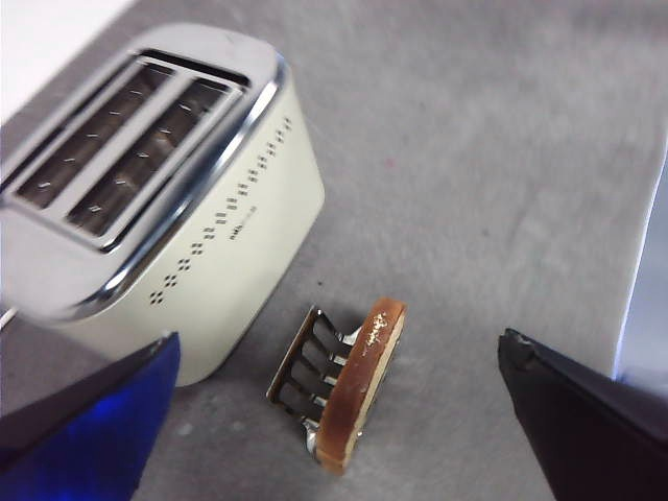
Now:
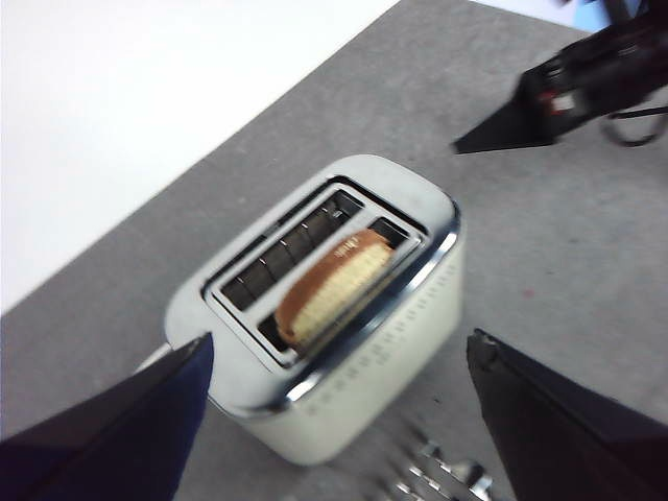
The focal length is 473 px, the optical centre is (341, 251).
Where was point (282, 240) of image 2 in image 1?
[85, 131]
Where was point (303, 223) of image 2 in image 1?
[110, 110]
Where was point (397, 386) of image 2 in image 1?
[270, 275]
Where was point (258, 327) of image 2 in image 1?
[65, 218]
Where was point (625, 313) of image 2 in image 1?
[481, 155]
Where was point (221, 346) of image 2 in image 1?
[24, 247]
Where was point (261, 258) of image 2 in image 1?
[60, 152]
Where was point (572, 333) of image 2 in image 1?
[436, 186]
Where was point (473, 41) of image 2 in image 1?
out of view
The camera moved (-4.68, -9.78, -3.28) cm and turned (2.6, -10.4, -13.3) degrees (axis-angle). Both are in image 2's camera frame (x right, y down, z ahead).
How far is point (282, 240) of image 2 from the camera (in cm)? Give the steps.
Match in image 1: (85, 131)
Lens distortion: small
With the camera's turn undone = (85, 131) rotated by (-2.6, 10.4, 13.3) degrees = (217, 119)
Parallax in y = 119 - 240 = -121 px
Pixels from centre = 119 - 251 = -132 px
Depth = (focal length * move down - pixels from centre * move ahead) / parallax = (473 * (-9.78) - (-132) * (-3.28)) / (-121) = (-4625.94 - 432.96) / (-121) = -5058.9 / (-121) = 41.8 cm
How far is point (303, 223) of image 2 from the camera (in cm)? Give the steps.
Match in image 1: (110, 110)
Lens distortion: small
With the camera's turn undone = (110, 110) rotated by (-2.6, 10.4, 13.3) degrees = (243, 105)
Parallax in y = 105 - 223 = -118 px
Pixels from centre = 105 - 251 = -146 px
Depth = (focal length * move down - pixels from centre * move ahead) / parallax = (473 * (-9.78) - (-146) * (-3.28)) / (-118) = (-4625.94 - 478.88) / (-118) = -5104.82 / (-118) = 43.3 cm
